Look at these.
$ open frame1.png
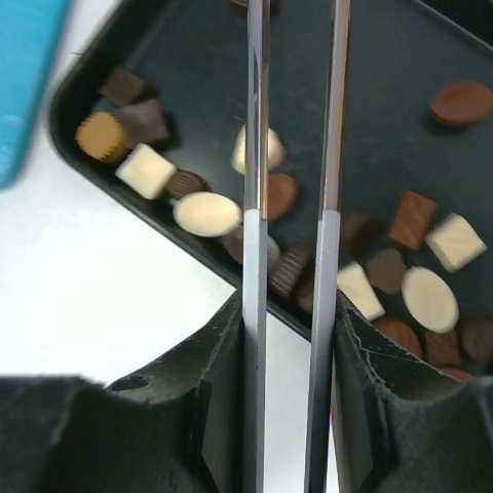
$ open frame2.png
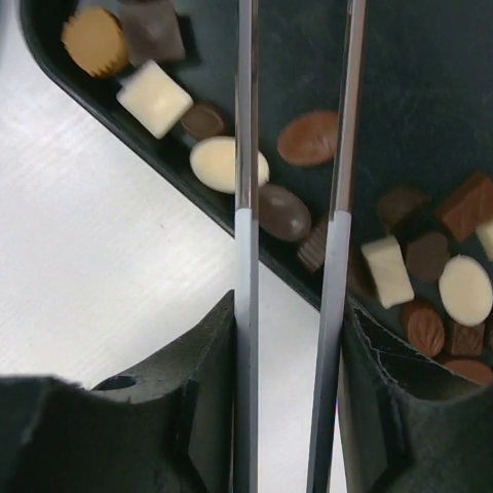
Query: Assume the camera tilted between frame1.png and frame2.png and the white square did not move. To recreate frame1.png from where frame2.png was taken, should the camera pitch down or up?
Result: up
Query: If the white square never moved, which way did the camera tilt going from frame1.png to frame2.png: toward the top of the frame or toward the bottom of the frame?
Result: toward the bottom of the frame
